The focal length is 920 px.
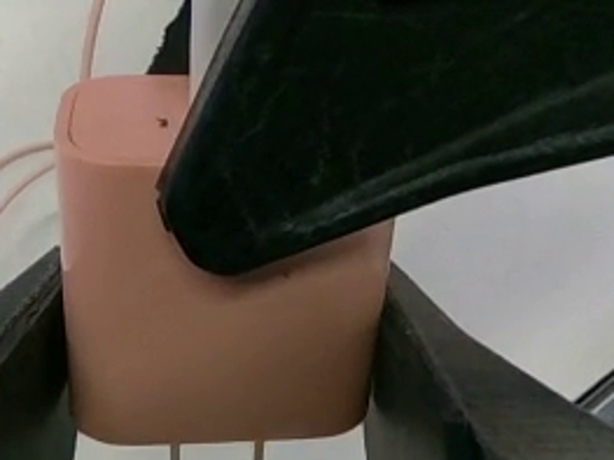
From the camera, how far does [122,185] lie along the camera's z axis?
10.4cm

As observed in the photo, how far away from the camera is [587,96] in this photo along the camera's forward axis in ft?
0.317

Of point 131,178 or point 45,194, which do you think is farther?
point 45,194

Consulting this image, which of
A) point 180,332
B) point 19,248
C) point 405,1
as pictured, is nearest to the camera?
point 405,1

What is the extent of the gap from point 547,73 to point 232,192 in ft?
0.116

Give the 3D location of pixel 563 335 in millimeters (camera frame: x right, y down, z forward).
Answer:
(134, 54, 489)

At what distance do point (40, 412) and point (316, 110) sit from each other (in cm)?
5.1

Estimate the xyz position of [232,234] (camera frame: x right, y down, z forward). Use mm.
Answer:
(-8, 0, 99)

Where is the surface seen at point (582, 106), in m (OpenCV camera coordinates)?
(0.029, -0.013, 0.096)

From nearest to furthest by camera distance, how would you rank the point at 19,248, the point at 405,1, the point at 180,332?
1. the point at 405,1
2. the point at 180,332
3. the point at 19,248

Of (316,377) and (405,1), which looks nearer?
(405,1)

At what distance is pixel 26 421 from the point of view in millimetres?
105

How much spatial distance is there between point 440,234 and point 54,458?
0.371m

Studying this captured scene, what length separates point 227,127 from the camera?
9.4cm

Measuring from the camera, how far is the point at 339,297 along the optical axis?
117 mm

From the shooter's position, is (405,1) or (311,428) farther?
(311,428)

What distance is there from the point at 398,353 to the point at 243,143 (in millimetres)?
33

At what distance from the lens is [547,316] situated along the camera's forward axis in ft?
1.601

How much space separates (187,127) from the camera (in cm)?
9.7

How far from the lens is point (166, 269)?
11.1 cm

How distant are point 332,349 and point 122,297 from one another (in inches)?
1.11

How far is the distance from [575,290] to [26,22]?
0.315 metres

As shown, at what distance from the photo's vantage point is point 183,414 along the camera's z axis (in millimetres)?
123
